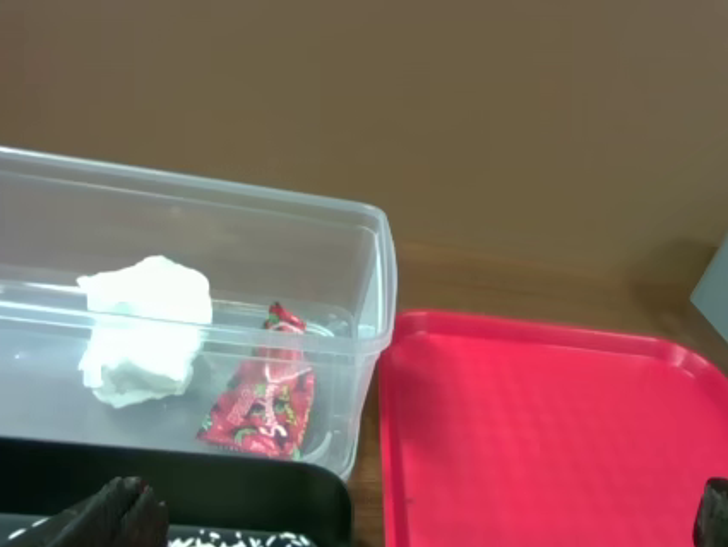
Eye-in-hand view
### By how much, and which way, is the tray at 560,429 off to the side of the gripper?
3.6 inches right to line up with the tray at 560,429.

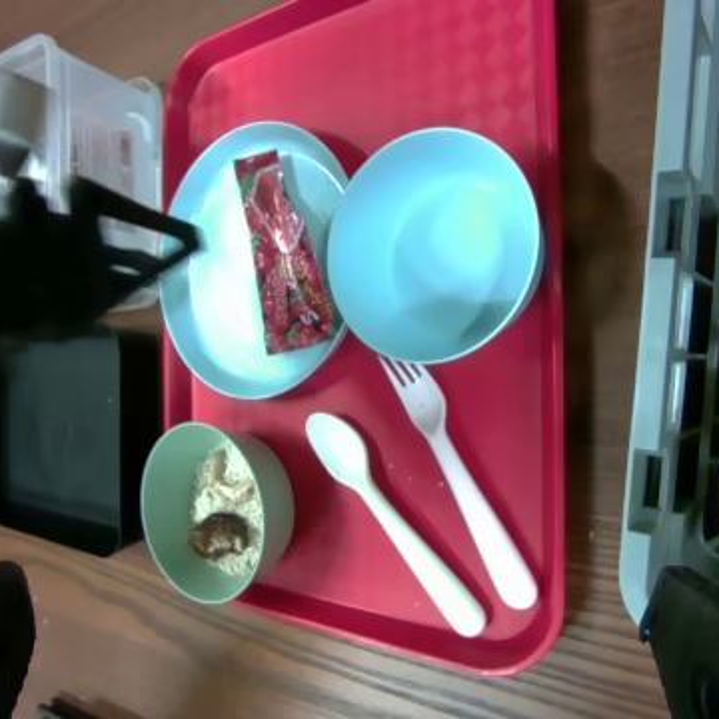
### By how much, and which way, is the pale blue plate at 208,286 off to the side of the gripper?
4.0 inches left to line up with the pale blue plate at 208,286.

